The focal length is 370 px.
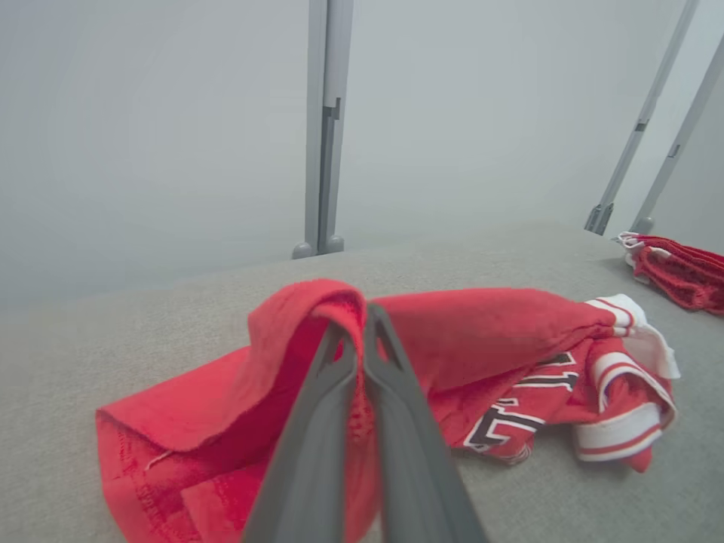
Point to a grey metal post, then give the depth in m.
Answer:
(326,128), 0.674 m

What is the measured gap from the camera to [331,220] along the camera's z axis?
0.762m

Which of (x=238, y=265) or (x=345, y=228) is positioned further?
(x=345, y=228)

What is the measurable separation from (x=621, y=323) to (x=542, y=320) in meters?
0.085

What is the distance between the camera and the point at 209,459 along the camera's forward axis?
0.608 ft

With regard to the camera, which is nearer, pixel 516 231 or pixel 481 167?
pixel 516 231

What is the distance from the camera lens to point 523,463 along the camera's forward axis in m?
0.218

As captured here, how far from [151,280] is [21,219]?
188mm

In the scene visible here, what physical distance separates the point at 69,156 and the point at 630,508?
26.86 inches

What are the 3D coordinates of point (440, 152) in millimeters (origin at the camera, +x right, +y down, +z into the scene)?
(169, -254, 803)

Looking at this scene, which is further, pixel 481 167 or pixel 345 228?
pixel 481 167

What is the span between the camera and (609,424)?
0.666 ft

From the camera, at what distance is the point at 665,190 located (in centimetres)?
103.5

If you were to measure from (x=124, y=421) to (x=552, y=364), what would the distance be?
0.832 ft

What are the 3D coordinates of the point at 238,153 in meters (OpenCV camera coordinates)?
(-0.197, -0.188, 0.601)

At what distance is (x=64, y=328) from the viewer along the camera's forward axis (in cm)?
29.7

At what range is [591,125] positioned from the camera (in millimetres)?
990

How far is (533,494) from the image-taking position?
203mm
